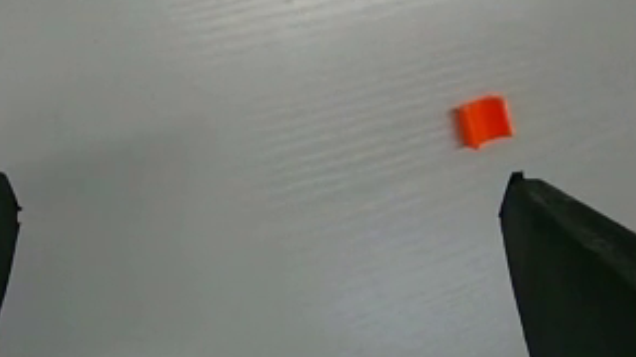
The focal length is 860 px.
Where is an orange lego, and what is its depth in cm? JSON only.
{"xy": [482, 122], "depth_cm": 31.7}
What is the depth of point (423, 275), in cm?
32.1
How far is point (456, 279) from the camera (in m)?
0.32
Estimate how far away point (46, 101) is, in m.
0.28
